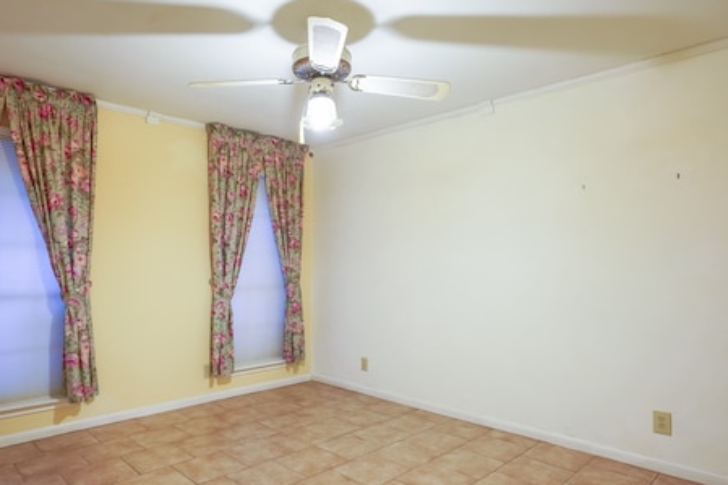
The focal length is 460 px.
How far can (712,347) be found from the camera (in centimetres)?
273

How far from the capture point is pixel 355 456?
2.97 metres

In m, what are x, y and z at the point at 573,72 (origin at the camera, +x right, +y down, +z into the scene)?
(1.33, -1.09, 3.14)

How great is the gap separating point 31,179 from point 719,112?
426cm

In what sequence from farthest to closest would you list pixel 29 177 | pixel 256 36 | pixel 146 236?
1. pixel 146 236
2. pixel 29 177
3. pixel 256 36

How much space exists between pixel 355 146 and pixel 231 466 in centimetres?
308

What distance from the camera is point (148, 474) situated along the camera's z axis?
2.60 meters

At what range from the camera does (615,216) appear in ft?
10.1

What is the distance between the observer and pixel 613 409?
304 cm

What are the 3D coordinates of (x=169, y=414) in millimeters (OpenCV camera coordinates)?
(-1623, 1431, 3664)

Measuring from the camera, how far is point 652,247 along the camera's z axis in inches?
116

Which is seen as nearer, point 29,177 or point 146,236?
point 29,177

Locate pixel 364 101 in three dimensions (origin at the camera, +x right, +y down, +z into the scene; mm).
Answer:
(-15, -1069, 3588)

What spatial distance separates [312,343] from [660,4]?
3.93 meters

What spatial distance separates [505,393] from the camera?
11.5 ft

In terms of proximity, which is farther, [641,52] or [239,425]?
[239,425]

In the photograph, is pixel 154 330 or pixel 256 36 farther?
pixel 154 330

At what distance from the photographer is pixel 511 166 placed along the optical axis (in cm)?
356

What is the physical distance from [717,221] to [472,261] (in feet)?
4.94

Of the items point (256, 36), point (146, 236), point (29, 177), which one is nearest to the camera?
point (256, 36)

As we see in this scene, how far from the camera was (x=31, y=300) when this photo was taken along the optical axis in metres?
3.10

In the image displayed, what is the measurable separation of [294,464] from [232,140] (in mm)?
2796

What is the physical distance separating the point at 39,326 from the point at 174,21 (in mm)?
2353
